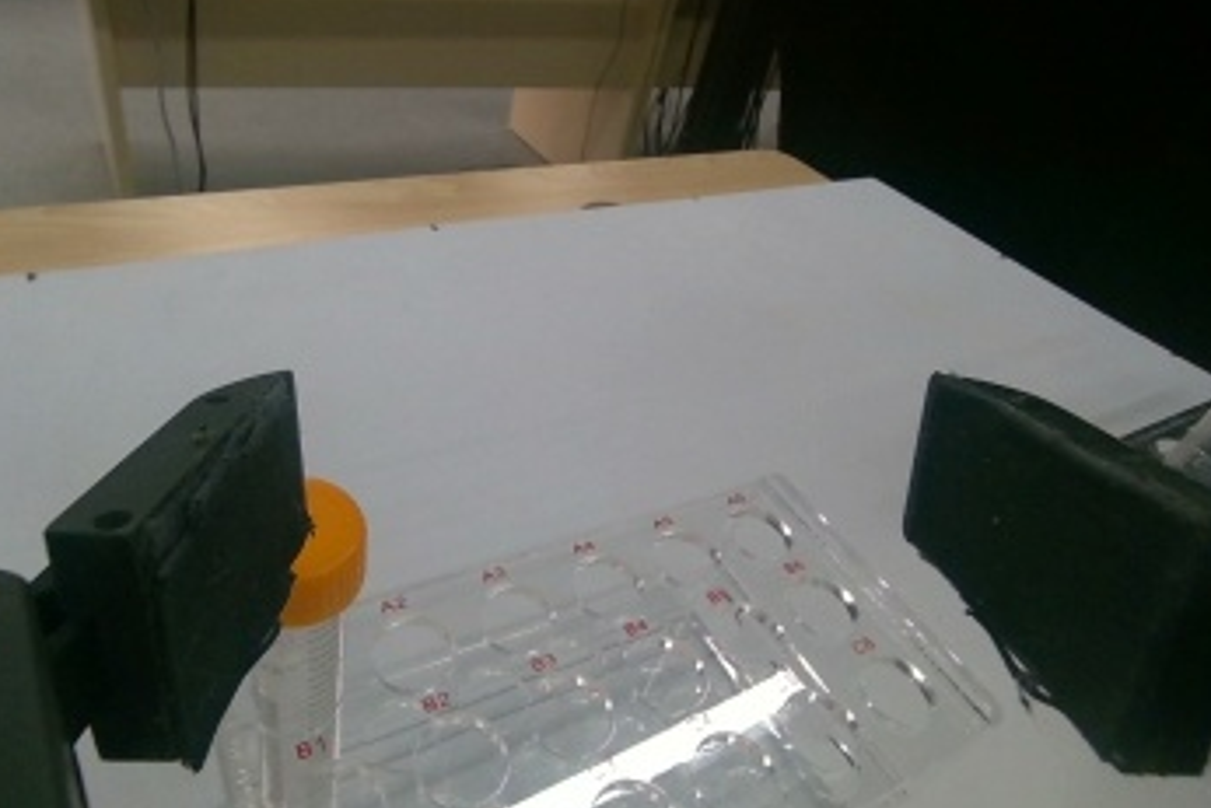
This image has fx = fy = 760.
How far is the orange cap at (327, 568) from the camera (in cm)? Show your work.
Real span ≈ 1.9 cm
Opposite edges: (318, 619), (341, 492)
Span in the image = sqrt((341 - 318)^2 + (619 - 492)^2) = 129 px
Depth = focal length * real span / span in the image = 760 * 1.9 / 129 = 11.2 cm
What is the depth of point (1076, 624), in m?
0.063
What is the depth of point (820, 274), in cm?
47.9
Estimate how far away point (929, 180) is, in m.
1.228
